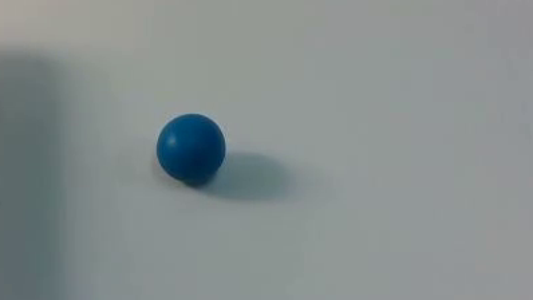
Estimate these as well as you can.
Question: How wide do my fingers need to spread to hold the ball?
Answer: 1.7 inches.

